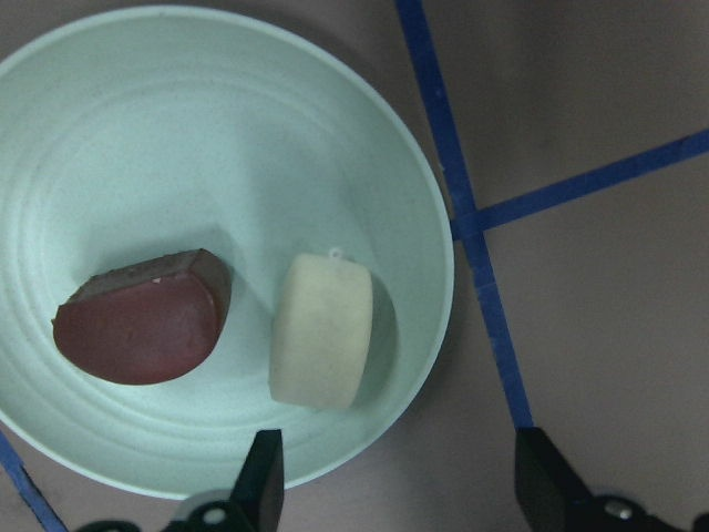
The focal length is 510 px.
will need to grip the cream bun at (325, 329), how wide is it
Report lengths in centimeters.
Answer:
3.9 centimeters
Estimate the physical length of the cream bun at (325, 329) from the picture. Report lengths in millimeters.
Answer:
65 millimeters
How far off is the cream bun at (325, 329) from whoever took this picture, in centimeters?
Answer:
20.9 centimeters
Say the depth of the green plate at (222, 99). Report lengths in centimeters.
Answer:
19.6 centimeters
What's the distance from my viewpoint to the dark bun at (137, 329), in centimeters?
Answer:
18.5 centimeters
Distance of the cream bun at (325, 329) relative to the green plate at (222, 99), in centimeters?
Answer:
9.9 centimeters
